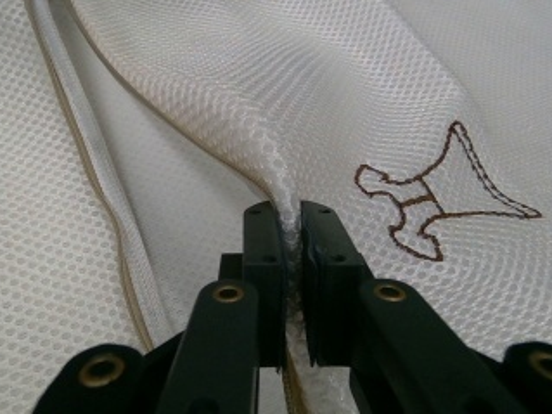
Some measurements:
| closer to viewer pixel x=96, y=90 vs pixel x=488, y=118 | Pixel x=96, y=90. |
| pixel x=134, y=108 depth from viewpoint | 185 mm. |
| distance camera to pixel x=154, y=193 | 171 mm. |
| pixel x=96, y=70 range from camera | 191 mm. |
| distance camera to pixel x=390, y=312 | 66 mm. |
| pixel x=322, y=290 depth (from camera) | 79 mm. |
| pixel x=96, y=70–pixel x=390, y=312 distance | 192 mm. |
| spatial distance pixel x=322, y=290 to pixel x=488, y=118 | 213 mm. |
